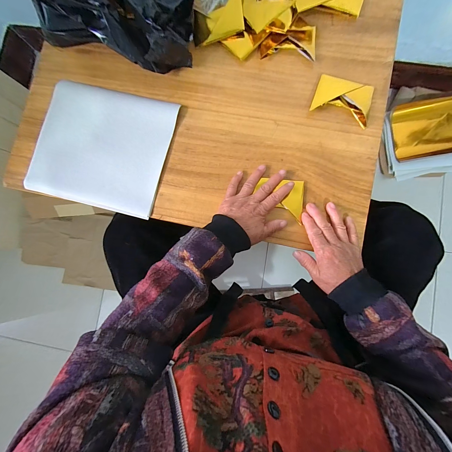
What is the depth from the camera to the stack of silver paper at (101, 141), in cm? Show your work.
Opposite edges: (39, 132), (164, 164)
True span parallel to the image plane ≈ 24.4 cm
Apparent span = √((164 - 39)² + (164 - 132)²) = 129 px
Focal length ≈ 230 px
Depth = focal length · true span / apparent span = 230 · 24.4 / 129 = 43.5 cm
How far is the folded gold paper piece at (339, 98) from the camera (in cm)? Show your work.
Opposite edges: (315, 90), (370, 108)
True span parallel to the image plane ≈ 10.2 cm
Apparent span = √((370 - 315)² + (108 - 90)²) = 58 px
Depth = focal length · true span / apparent span = 230 · 10.2 / 58 = 40.4 cm
